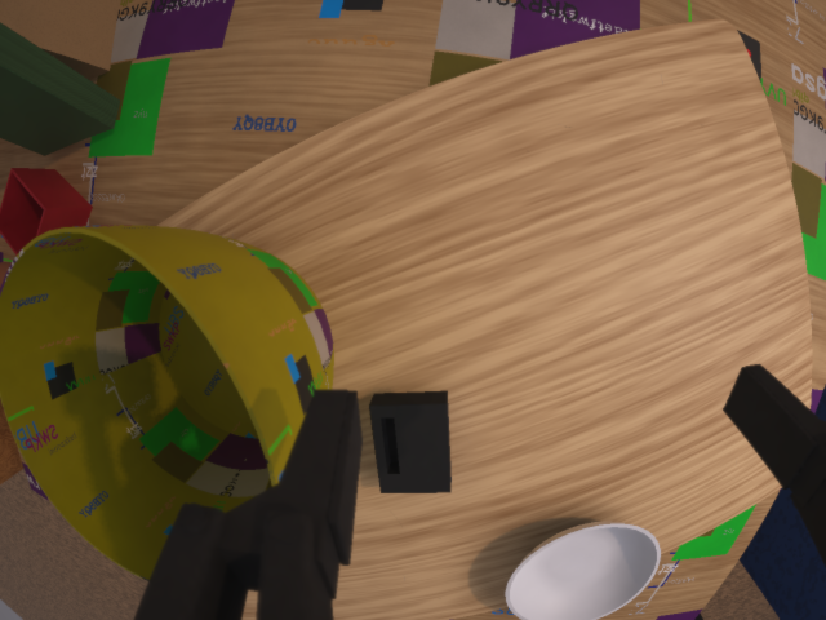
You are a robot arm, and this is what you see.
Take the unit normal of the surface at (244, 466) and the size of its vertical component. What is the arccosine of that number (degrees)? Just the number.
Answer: 79
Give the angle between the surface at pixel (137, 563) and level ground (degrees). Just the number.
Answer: 89
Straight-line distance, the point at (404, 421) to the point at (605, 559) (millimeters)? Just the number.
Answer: 202
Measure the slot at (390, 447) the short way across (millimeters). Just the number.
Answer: 7
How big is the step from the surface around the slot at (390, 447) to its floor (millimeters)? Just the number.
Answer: 13
